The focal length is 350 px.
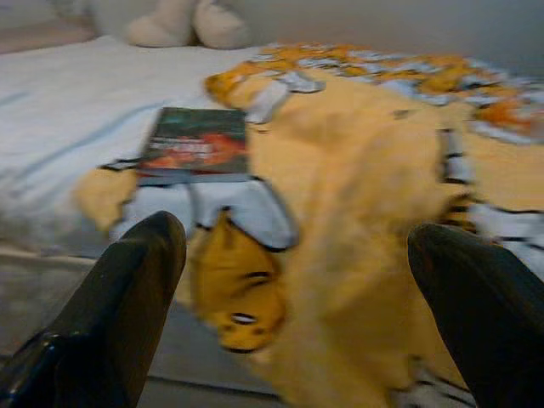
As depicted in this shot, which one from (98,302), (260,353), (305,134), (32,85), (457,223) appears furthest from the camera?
(32,85)

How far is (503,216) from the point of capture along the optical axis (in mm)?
376

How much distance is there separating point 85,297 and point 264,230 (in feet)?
1.06

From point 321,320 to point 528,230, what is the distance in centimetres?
23.9

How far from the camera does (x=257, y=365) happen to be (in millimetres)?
382

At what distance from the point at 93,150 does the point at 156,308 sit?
1.594 ft

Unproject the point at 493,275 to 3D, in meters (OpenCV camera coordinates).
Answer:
(0.044, 0.015, 0.068)

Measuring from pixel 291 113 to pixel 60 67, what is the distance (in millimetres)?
794

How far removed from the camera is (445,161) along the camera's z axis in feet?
1.09

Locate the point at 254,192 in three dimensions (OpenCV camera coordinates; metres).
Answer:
(-0.020, -0.009, 0.397)

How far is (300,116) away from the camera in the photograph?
19.07 inches

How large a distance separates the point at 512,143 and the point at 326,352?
420 mm

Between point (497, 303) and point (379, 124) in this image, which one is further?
point (379, 124)

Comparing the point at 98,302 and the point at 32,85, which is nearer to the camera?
the point at 98,302

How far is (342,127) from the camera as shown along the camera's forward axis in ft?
1.41

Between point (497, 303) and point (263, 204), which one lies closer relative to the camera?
point (497, 303)

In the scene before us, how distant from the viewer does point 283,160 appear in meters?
0.44

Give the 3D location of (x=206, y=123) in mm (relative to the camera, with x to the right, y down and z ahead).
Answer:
(-98, -116, 520)

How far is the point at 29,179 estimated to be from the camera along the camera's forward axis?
0.45m

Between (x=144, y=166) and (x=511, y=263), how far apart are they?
0.40 meters

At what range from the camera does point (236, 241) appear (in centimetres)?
38.5

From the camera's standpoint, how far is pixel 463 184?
316 mm

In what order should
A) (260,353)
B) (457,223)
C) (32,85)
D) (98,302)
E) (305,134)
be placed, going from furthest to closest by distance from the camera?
(32,85) → (305,134) → (260,353) → (457,223) → (98,302)
